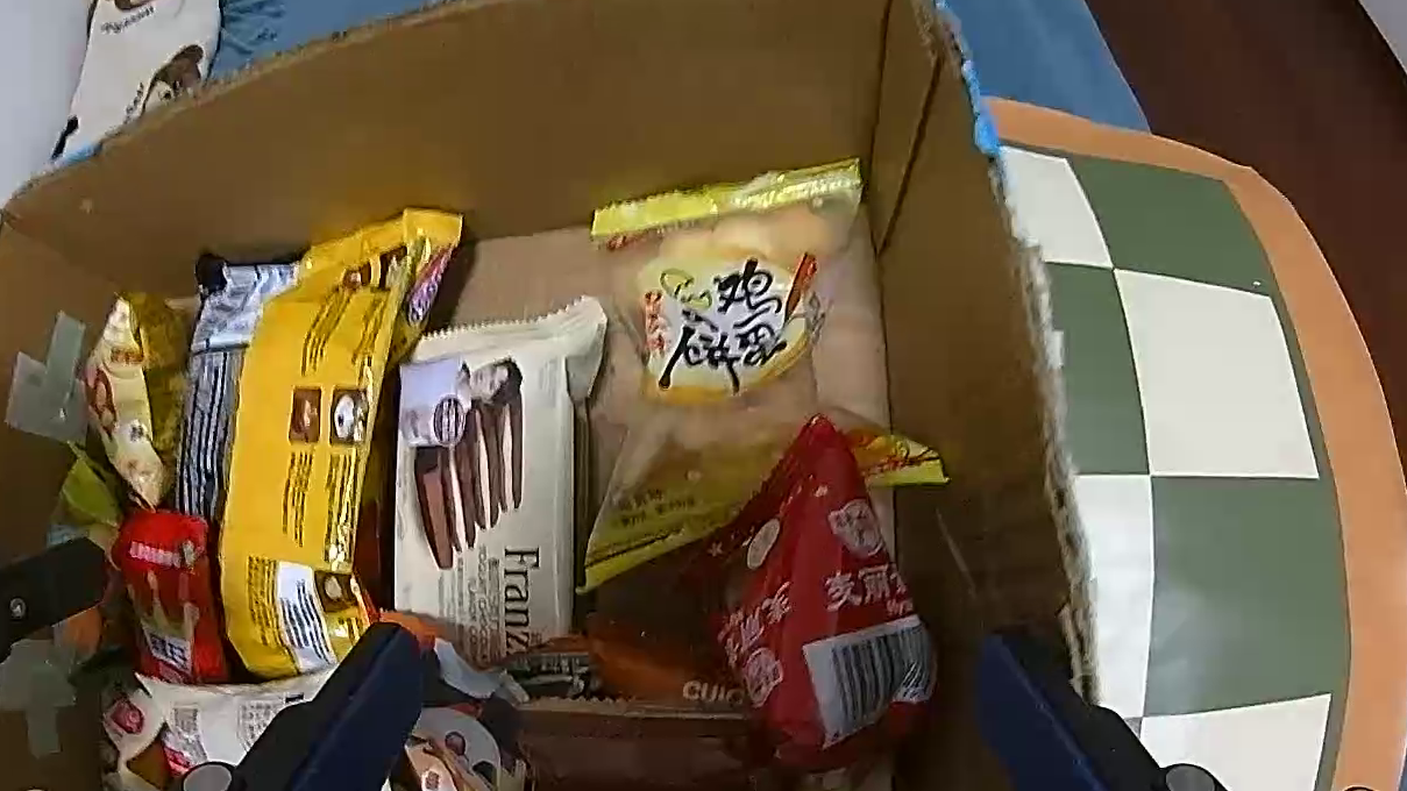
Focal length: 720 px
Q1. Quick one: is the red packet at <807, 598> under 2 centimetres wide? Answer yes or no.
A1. No.

